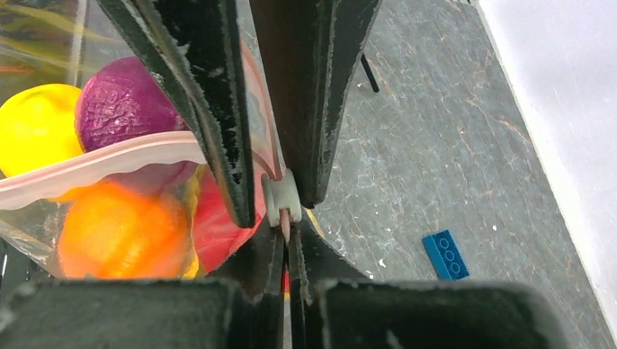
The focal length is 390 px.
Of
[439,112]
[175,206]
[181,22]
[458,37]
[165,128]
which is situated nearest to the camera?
[181,22]

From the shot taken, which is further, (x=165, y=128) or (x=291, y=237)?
(x=165, y=128)

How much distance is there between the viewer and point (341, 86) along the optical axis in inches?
3.41

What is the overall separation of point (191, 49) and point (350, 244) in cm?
43.6

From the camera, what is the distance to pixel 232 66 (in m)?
0.071

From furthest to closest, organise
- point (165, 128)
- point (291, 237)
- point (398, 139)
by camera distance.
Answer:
point (398, 139) → point (165, 128) → point (291, 237)

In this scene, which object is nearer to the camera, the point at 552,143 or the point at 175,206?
the point at 175,206

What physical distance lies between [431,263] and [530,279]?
0.164m

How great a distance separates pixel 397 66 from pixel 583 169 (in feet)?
1.115

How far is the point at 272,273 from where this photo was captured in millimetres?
83

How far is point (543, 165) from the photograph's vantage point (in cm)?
67.2

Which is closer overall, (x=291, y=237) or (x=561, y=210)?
(x=291, y=237)

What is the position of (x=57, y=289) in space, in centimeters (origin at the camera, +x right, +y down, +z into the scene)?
(-2.2, 1.0, 3.3)

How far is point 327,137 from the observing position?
0.095 meters

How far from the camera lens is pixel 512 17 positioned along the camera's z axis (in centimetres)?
75.9

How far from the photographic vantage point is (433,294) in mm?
34

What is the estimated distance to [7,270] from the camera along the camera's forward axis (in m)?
0.342

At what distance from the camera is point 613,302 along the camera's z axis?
0.594m

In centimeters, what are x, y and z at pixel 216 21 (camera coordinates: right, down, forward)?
(-1.5, -2.5, 6.3)

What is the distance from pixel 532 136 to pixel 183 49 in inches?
29.64

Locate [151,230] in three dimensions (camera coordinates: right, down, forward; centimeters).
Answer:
(-8.2, 2.9, 20.0)

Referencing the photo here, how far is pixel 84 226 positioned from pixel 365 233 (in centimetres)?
35.6

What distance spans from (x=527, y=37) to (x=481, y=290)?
83.8 centimetres
